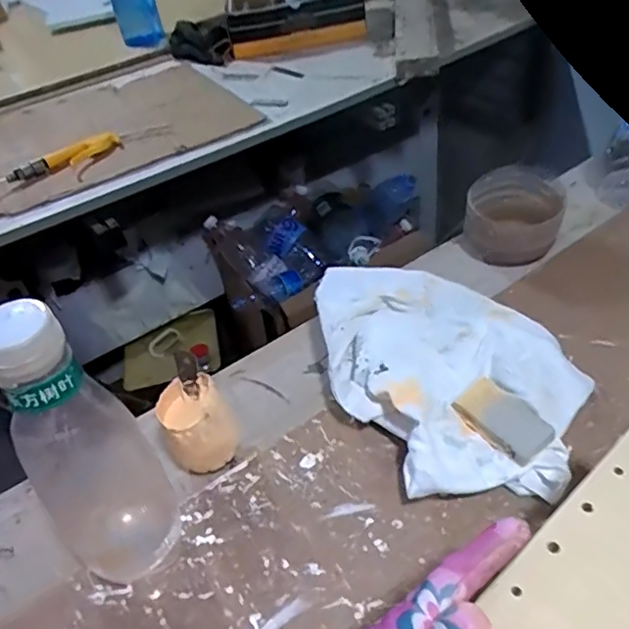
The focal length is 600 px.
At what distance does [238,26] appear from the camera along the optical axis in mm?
1350

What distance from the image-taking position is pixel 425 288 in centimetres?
60.4

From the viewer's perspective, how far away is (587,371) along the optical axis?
1.745ft

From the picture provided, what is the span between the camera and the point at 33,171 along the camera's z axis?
1.051 metres

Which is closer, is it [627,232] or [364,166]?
[627,232]

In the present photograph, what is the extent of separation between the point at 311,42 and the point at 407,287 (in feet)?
3.194

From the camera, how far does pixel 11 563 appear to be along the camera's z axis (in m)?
0.469

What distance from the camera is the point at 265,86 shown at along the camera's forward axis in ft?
4.205

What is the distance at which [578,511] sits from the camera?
32.4cm

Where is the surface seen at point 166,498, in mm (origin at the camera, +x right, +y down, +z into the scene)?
(-116, 144, 468)

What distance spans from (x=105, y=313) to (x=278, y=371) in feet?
3.539

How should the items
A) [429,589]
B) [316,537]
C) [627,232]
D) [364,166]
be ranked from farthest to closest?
[364,166], [627,232], [316,537], [429,589]

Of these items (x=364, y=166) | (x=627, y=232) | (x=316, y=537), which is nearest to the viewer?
(x=316, y=537)

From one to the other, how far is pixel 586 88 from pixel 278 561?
1.190 meters

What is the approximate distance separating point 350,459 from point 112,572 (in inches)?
7.84

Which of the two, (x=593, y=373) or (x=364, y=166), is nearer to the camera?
(x=593, y=373)

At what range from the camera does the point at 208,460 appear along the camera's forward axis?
48.8 centimetres

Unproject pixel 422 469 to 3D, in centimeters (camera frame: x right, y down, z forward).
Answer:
(7.9, 11.3, 43.5)

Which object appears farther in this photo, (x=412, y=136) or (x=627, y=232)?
(x=412, y=136)

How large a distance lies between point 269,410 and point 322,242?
962 mm

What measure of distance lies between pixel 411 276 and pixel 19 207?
0.765 m

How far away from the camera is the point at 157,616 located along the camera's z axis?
42.0 centimetres

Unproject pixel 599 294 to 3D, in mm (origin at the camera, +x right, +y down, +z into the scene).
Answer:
(290, -20, 610)
